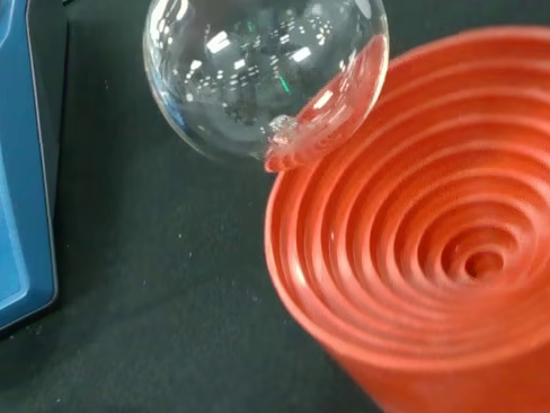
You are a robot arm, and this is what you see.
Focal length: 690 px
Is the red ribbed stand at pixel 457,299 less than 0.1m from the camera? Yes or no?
no

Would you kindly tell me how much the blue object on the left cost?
I can't tell its price from the photo.

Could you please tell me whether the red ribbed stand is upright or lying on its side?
The red ribbed stand is upright.

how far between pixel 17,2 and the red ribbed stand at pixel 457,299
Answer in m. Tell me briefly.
Straight-line distance, pixel 17,2 to the red ribbed stand at pixel 457,299: 0.299m.

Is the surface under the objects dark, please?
Yes, the surface is dark.

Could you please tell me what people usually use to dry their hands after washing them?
A towel

